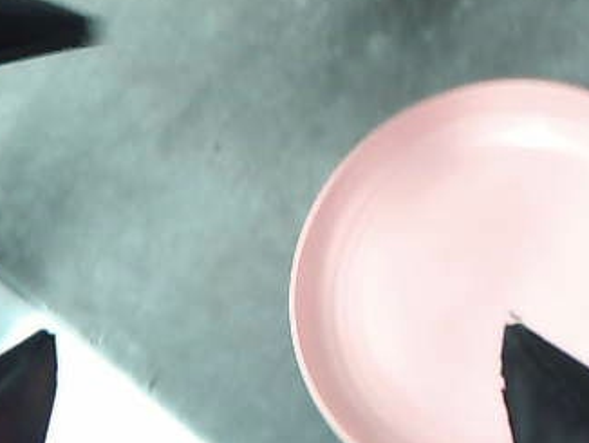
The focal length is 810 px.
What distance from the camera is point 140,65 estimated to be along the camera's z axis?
0.63 m

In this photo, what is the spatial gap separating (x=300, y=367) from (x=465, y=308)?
87mm

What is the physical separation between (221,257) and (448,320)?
0.527 ft

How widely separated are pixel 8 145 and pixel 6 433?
61.4 cm

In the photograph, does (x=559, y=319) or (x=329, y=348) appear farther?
(x=329, y=348)

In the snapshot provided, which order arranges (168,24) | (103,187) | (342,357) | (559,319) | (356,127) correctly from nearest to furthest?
(559,319)
(342,357)
(356,127)
(103,187)
(168,24)

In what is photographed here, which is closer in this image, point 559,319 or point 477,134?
point 559,319

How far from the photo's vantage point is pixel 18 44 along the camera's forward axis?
11.22 inches

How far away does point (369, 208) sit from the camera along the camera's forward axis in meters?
0.45

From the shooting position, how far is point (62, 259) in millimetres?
583

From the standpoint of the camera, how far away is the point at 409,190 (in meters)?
0.45

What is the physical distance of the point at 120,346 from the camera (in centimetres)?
52.1

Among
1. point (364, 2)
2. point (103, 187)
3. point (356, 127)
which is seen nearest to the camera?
point (356, 127)

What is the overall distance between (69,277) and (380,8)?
0.28 metres

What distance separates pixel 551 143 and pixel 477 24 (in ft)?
0.36

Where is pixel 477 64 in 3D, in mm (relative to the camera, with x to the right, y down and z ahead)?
(108, -92, 475)

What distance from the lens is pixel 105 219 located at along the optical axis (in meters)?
0.58

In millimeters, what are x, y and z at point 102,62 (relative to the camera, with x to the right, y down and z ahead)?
(-159, -131, 660)

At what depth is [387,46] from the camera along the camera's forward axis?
1.692ft

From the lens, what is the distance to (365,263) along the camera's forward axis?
44.3cm

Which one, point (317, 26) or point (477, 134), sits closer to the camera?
point (477, 134)

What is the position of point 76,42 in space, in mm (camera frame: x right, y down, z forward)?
(-80, -66, 293)

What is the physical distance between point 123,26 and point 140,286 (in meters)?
0.25
